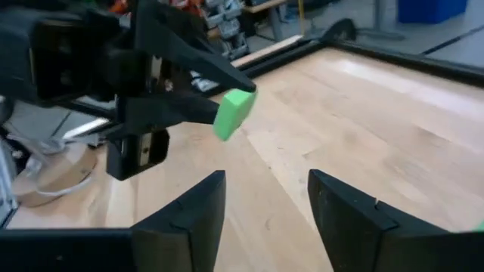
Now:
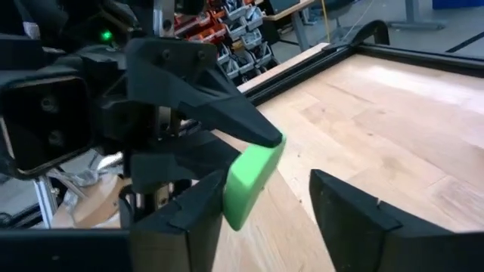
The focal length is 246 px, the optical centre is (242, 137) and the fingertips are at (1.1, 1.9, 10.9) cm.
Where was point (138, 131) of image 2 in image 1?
[134, 81]
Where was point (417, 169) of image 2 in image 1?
[370, 143]
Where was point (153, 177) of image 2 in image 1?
[147, 119]
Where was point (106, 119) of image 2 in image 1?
[110, 65]
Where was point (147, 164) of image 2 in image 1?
[143, 107]
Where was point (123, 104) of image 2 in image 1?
[127, 54]
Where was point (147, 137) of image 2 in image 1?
[141, 88]
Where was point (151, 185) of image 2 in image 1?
[142, 127]
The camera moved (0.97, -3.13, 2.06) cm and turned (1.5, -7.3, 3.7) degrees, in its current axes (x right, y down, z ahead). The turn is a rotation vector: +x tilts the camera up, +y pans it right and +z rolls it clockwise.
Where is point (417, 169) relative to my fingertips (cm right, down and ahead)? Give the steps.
Same point in image 1: (370, 143)
Lens distortion: small
With the camera's turn undone = (370, 143) rotated by (-1.5, 7.3, -3.7) degrees = (413, 140)
Shift in y = 140 - 169 = -29 px
Pixels from centre = 140 - 137 = 3 px
Depth = (focal length · move down - pixels from centre · move ahead) / shift = (246 · (-3.13) - 3 · 2.06) / (-29) = (-769.98 - 6.18) / (-29) = -776.16 / (-29) = 26.8 cm
Right of the camera ≈ 19.3 cm
Down from the camera ≈ 3.5 cm
Offset = (right, down, depth) - fingertips = (19.3, 3.5, 26.8) - (1.1, 1.9, 10.9) = (18.2, 1.6, 15.9) cm
Would closing now pinch that exact spot? no
